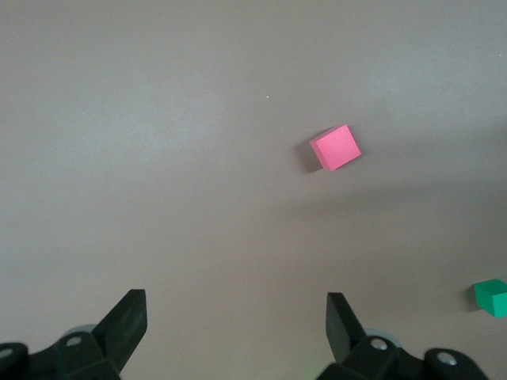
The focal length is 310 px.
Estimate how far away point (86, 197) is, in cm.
59.9
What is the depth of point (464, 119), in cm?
58.2
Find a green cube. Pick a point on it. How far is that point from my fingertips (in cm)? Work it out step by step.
Where the fingertips would meet: pixel (236, 309), depth ≈ 16.4 cm
Green cube: pixel (489, 292), depth ≈ 60.4 cm
Forward = object depth - fingertip depth = 60.4 - 16.4 = 44.0 cm
Right of the fingertips ≈ 47.4 cm
Down from the fingertips ≈ 13.5 cm
Straight-line distance = √(forward² + right² + down²) = √(44.0² + 47.4² + 13.5²) = 66.1 cm
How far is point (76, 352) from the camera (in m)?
0.10
